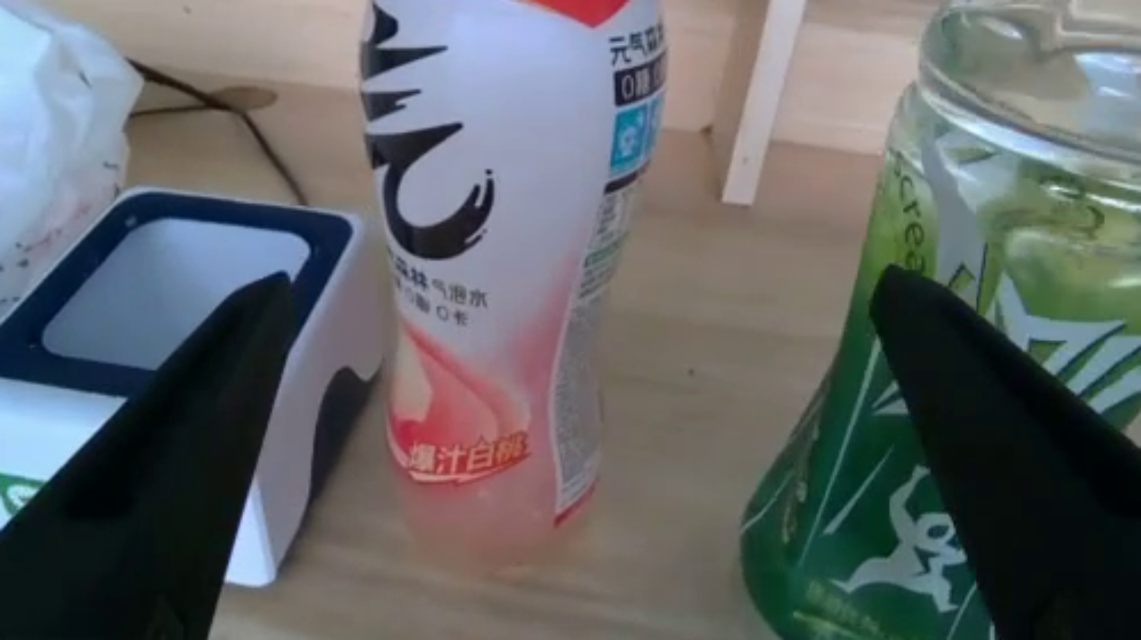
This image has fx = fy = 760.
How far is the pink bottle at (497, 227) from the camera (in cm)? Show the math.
Real size ≈ 5.3 cm
Edge pixels: (385, 227), (627, 227)
Apparent size = 627 - 385 = 242 px
Distance = focal length · real size / apparent size = 760 · 5.3 / 242 = 16.6 cm
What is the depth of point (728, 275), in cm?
37.4
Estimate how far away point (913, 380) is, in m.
0.113
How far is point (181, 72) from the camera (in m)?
0.550
